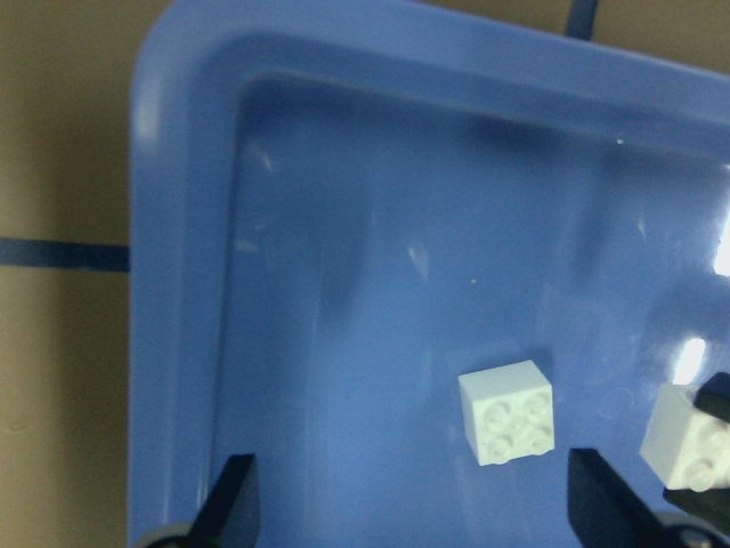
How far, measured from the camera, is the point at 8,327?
0.603ft

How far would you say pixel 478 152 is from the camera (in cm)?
18.0

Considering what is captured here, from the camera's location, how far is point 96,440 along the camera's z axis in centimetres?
20.5

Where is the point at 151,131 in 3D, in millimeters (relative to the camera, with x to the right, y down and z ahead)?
(-56, -37, 137)

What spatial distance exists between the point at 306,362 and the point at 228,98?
9.8 centimetres

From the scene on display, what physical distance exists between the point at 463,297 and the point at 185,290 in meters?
0.10

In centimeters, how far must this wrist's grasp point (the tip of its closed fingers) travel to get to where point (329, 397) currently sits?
5.7

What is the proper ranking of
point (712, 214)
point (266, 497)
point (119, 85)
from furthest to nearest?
1. point (266, 497)
2. point (712, 214)
3. point (119, 85)

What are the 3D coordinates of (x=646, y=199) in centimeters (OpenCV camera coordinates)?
(10.2, -2.8, 19.4)

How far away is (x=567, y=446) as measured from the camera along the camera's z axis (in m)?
0.24

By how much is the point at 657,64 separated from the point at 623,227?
0.07 metres

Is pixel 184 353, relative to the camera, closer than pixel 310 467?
Yes

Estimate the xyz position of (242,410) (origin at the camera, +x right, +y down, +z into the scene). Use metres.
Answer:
(-0.049, 0.052, 0.206)

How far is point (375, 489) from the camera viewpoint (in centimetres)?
23.0

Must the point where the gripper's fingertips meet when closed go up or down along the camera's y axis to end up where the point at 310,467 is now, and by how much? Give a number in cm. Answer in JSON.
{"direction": "down", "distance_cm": 2.3}

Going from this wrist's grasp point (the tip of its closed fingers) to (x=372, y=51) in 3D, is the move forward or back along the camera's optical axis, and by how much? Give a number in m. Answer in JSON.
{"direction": "back", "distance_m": 0.019}

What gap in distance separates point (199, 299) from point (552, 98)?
13.0 cm

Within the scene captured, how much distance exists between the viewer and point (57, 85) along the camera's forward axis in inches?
6.20

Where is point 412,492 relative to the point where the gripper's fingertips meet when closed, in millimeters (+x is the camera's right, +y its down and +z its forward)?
(7, 38, 74)

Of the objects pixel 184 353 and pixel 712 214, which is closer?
pixel 184 353

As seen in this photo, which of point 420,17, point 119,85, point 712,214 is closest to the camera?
point 420,17

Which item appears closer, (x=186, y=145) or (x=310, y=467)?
(x=186, y=145)

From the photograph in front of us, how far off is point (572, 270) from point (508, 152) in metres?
0.05

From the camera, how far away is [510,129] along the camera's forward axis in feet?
0.58

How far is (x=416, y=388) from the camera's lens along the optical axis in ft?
0.70

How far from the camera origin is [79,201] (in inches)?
6.72
